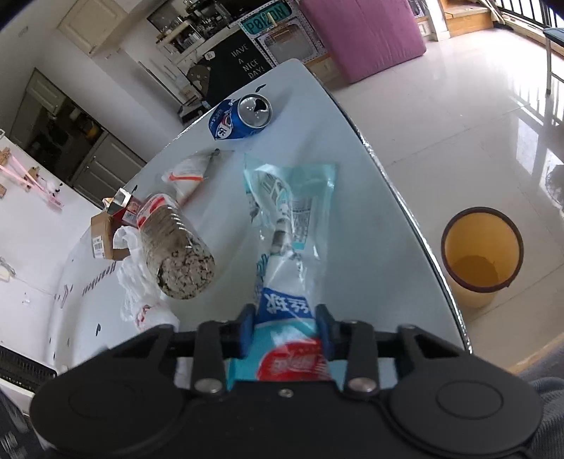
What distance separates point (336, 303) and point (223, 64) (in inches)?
82.28

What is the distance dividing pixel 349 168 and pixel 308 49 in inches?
74.42

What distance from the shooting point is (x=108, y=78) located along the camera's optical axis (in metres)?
1.367

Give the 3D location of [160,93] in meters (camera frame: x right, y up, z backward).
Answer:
(-1.164, 1.384, -1.892)

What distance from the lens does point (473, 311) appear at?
68.4 cm

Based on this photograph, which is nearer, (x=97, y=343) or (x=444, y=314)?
(x=444, y=314)

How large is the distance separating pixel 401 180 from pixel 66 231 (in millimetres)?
1591

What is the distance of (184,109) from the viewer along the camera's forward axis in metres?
2.070

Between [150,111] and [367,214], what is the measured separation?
2247 mm

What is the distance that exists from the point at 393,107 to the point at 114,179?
2.510m

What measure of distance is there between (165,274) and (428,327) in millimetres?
216

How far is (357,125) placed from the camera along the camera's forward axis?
4.483 feet

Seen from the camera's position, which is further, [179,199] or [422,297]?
[179,199]

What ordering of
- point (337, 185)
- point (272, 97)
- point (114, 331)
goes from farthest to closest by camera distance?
point (272, 97) > point (114, 331) > point (337, 185)

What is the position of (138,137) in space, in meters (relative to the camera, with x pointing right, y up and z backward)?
(-1.304, 0.939, -1.883)

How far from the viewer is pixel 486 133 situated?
90.6 centimetres

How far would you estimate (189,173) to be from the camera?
35.8 cm

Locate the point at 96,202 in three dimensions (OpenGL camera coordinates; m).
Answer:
(-2.113, 0.483, -2.303)

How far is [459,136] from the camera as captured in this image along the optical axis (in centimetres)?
98.7

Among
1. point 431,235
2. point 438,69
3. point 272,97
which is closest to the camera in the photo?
point 272,97

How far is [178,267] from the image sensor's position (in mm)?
230

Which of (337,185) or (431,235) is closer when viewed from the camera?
(337,185)

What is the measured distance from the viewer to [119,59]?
4.812ft
